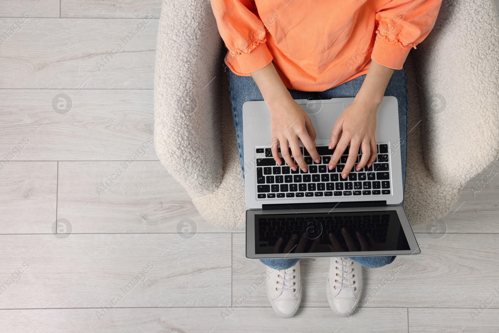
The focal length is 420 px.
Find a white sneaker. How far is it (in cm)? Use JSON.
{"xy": [344, 285], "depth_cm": 112.8}
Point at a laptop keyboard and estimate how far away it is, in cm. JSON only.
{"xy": [322, 177], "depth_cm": 84.5}
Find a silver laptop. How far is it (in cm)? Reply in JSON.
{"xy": [325, 192], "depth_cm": 84.2}
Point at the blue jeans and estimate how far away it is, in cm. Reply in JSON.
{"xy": [342, 90], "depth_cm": 88.0}
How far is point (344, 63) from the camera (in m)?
0.85
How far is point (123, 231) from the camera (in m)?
1.18
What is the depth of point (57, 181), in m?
1.20
